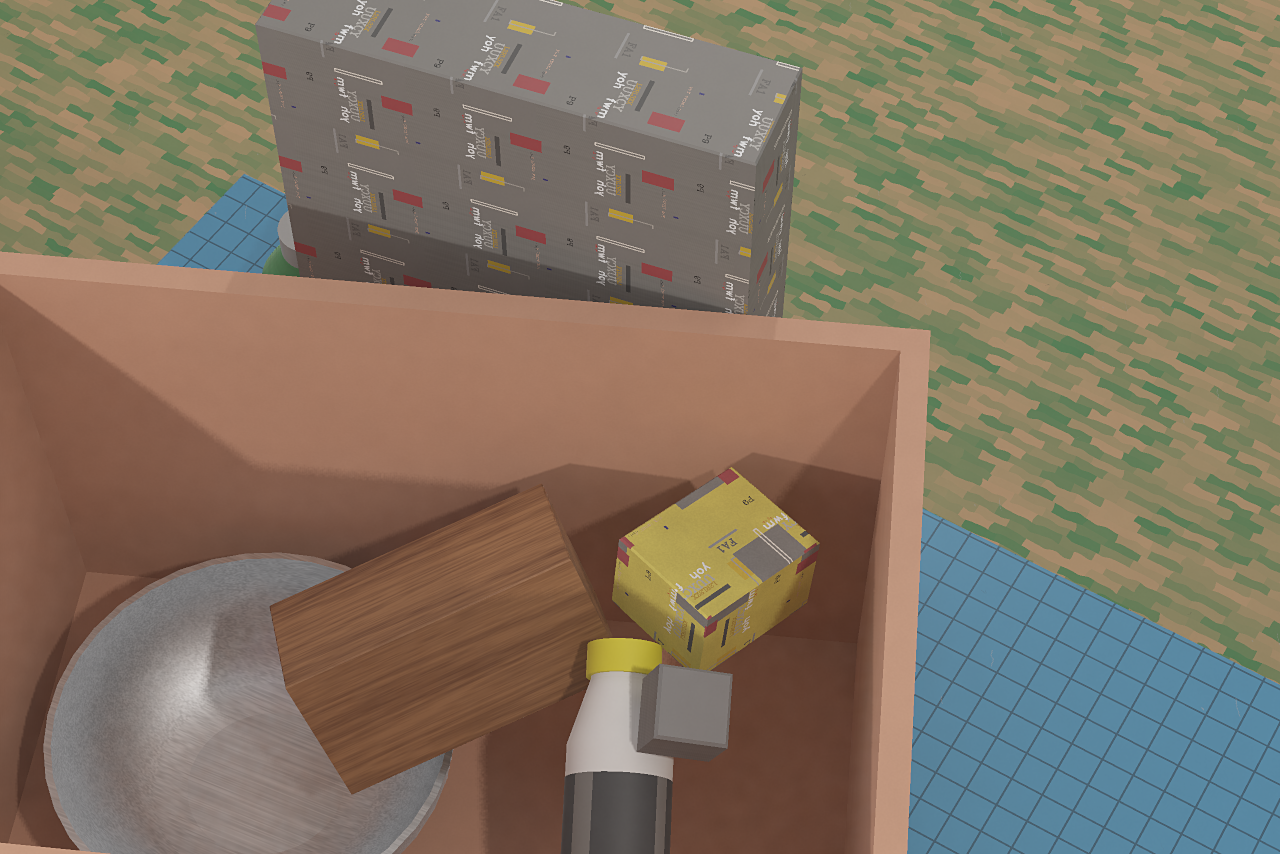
(1) What is the depth value of the bottle seen at column 610, row 763?
Solution: 91.2 centimeters
(2) Along the viewing direction, how far away is the box seen at column 714, row 571?
Solution: 91.9 centimeters
(3) I'd like the distance from the camera to the bowl seen at column 211, row 730.
Solution: 104.7 centimeters
